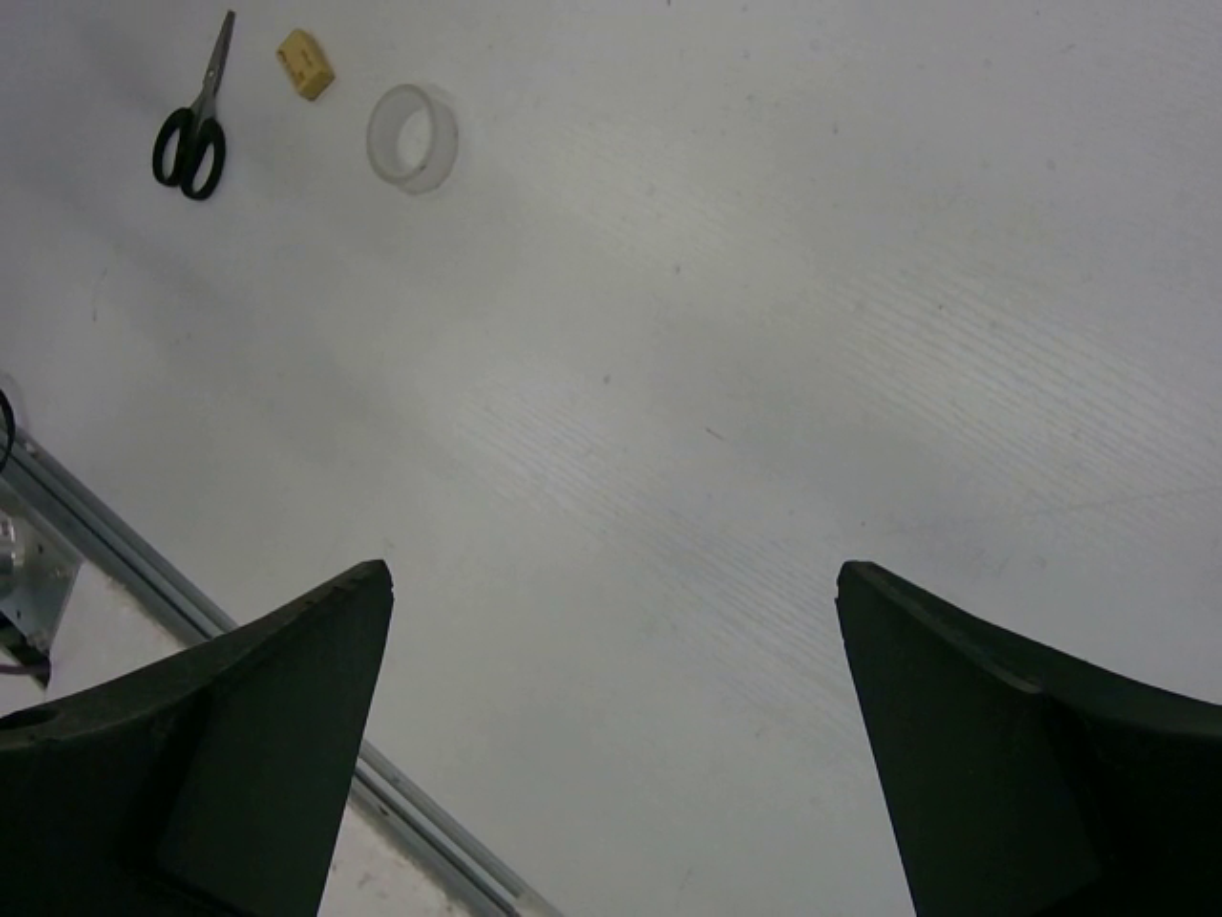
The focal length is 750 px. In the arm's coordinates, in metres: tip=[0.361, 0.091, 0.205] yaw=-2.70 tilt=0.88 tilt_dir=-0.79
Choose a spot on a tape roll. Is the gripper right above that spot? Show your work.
Tape roll: pixel (413, 172)
Going straight down, the gripper lands at: (791, 499)
Offset right in the image ≈ -0.198 m
Offset up in the image ≈ 0.175 m
Image right, in the arm's axes = (cos(yaw), sin(yaw)) = (cos(-2.70), sin(-2.70)) = (-0.904, -0.427)
Image up, in the arm's axes = (-sin(yaw), cos(yaw)) = (0.427, -0.904)
Move = offset right · image right + offset up · image up = -0.198 · (-0.904, -0.427) + 0.175 · (0.427, -0.904) = (0.254, -0.074) m
Target = tip + move = (0.361, 0.091) + (0.254, -0.074) = (0.615, 0.017) m
Length of the move = √(0.254² + (-0.074)²) = 0.265 m
Lined up (within 0.02 m)? 0.265 ≥ 0.02, so no
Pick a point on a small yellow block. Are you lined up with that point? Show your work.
Small yellow block: pixel (302, 58)
Going straight down, the gripper lands at: (791, 499)
Offset right in the image ≈ -0.274 m
Offset up in the image ≈ 0.252 m
Image right, in the arm's axes = (cos(yaw), sin(yaw)) = (cos(-2.70), sin(-2.70)) = (-0.904, -0.427)
Image up, in the arm's axes = (-sin(yaw), cos(yaw)) = (0.427, -0.904)
Move = offset right · image right + offset up · image up = -0.274 · (-0.904, -0.427) + 0.252 · (0.427, -0.904) = (0.355, -0.111) m
Target = tip + move = (0.361, 0.091) + (0.355, -0.111) = (0.716, -0.020) m
Length of the move = √(0.355² + (-0.111)²) = 0.372 m
Lined up (within 0.02 m)? 0.372 ≥ 0.02, so no
